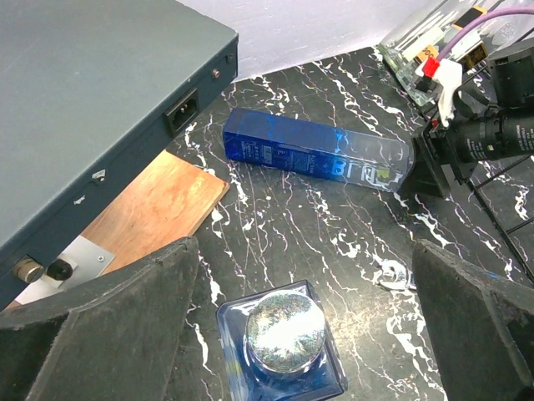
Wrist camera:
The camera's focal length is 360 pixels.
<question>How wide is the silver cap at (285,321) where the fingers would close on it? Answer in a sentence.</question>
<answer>The estimated width of the silver cap at (285,321) is 0.032 m.</answer>
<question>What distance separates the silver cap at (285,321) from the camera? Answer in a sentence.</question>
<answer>The z-distance from the camera to the silver cap at (285,321) is 0.150 m.</answer>
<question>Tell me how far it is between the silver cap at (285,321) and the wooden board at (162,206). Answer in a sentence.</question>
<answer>Measured point to point, the silver cap at (285,321) and the wooden board at (162,206) are 0.409 m apart.</answer>
